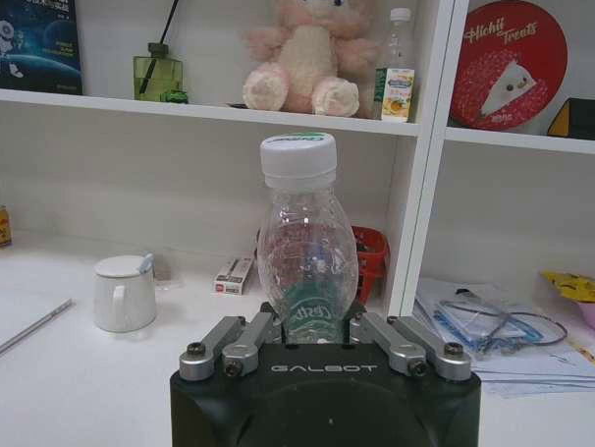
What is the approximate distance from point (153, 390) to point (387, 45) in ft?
2.05

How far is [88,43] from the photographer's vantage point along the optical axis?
2.710ft

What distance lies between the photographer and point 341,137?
810 millimetres

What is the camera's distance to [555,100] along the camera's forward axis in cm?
73.9

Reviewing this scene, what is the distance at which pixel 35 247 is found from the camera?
0.87m

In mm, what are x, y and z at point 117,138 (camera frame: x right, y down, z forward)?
(-417, -198, 880)

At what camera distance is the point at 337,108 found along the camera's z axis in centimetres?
61.4

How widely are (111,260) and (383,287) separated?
485mm

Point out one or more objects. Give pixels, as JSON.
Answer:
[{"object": "clear bottle", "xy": [305, 244]}]

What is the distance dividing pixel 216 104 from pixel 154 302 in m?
0.44

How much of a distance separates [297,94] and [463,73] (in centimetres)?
30.0

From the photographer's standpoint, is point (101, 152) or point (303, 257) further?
point (101, 152)

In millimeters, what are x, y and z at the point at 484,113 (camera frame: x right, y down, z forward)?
(339, -199, 697)

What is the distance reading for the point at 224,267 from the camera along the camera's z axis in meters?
0.80

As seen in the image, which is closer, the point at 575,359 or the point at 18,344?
the point at 18,344

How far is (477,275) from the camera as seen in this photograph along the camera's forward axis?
0.86 m

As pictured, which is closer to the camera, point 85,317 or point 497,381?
point 497,381

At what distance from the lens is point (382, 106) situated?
1.992 feet
